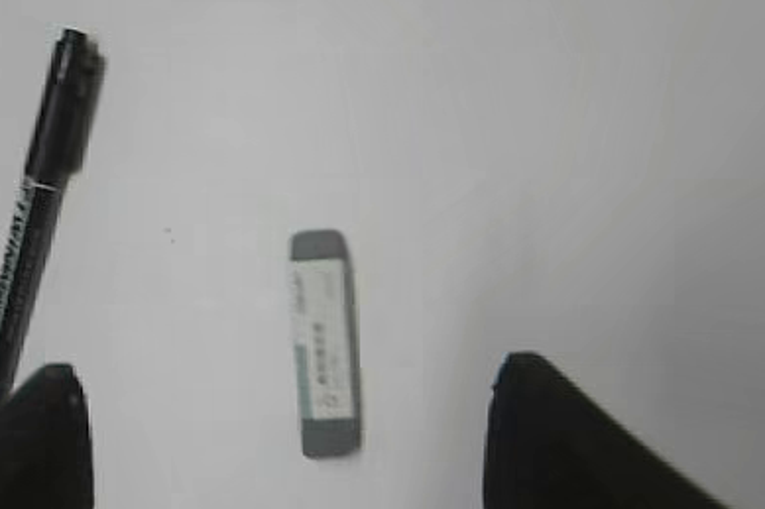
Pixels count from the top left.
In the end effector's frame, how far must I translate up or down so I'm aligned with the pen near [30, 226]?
4.4 cm down

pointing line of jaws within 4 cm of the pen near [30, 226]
No

